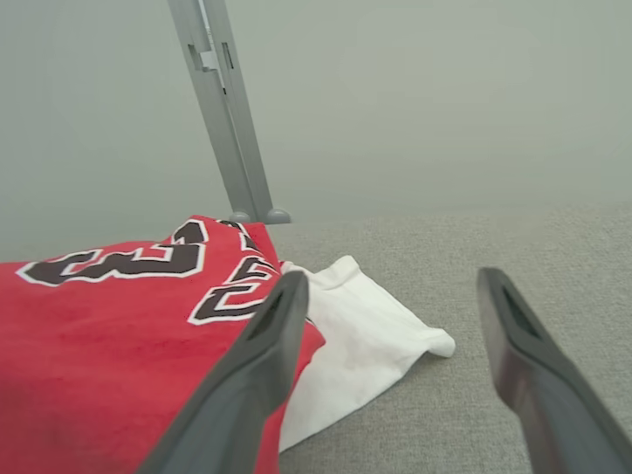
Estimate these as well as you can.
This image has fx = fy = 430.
From the camera's viewpoint, is the point at <187, 106> closer in than the point at <494, 299>? (Y/N)
Answer:
N
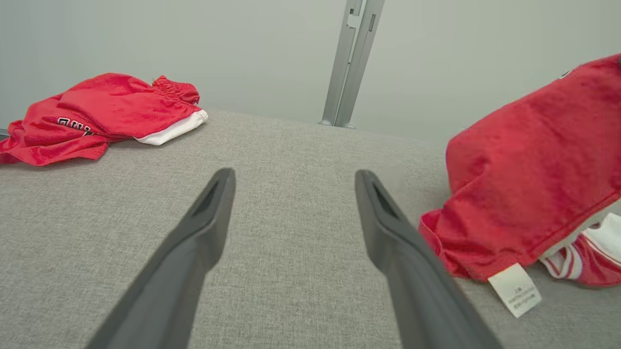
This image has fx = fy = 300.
From the camera's viewpoint, is the point at <13, 68> closer in than the point at <157, 191>? (Y/N)
Answer:
N
